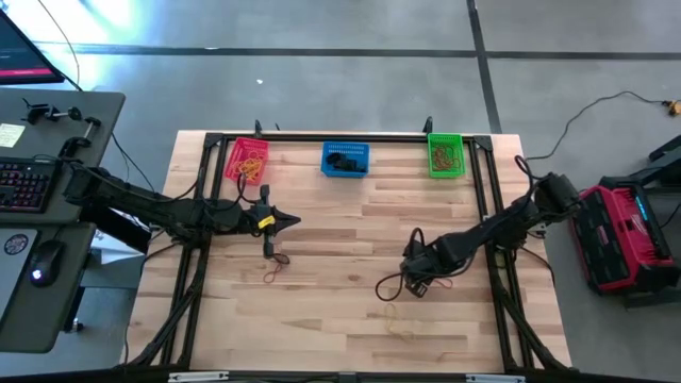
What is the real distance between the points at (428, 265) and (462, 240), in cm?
10.5
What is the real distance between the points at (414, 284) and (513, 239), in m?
0.282
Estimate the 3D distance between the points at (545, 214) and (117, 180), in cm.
88.7
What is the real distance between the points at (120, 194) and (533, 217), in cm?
85.3
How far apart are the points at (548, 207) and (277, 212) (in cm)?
60.7
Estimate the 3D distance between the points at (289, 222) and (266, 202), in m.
0.078
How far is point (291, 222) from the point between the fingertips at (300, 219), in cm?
3.0
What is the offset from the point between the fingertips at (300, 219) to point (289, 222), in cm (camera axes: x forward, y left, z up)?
-2.1, 2.4, -0.6
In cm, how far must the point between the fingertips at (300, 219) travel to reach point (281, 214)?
5.4
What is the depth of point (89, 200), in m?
0.728
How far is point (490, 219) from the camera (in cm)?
71.2
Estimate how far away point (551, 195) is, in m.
0.681
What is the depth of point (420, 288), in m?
0.898
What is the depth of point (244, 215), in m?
0.813
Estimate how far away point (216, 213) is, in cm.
72.6
